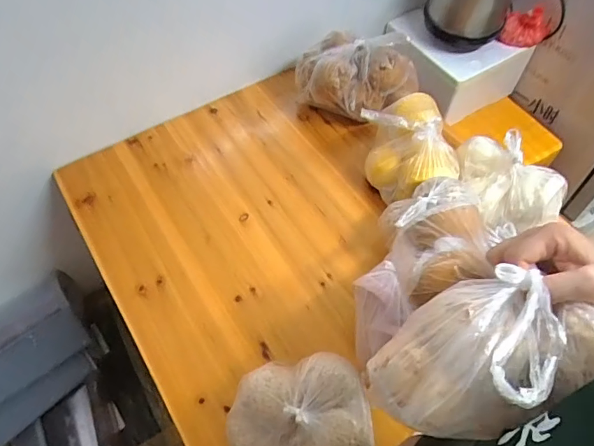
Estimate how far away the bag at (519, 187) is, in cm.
75.9
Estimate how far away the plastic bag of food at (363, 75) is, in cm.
90.7
